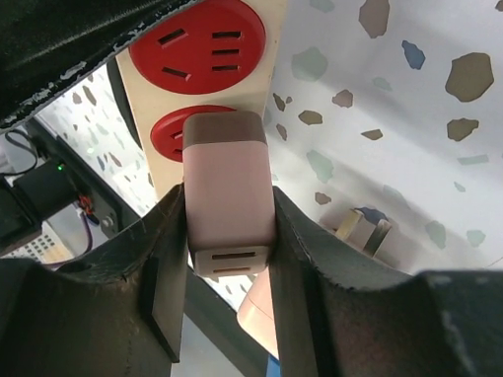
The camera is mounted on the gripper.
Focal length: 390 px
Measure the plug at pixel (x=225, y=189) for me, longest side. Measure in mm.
~54 mm
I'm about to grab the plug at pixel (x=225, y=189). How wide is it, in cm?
~2.6 cm
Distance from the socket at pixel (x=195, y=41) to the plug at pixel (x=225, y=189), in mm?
~43 mm
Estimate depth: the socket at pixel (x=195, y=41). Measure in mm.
~102 mm
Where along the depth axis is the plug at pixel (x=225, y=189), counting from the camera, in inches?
~4.5 in
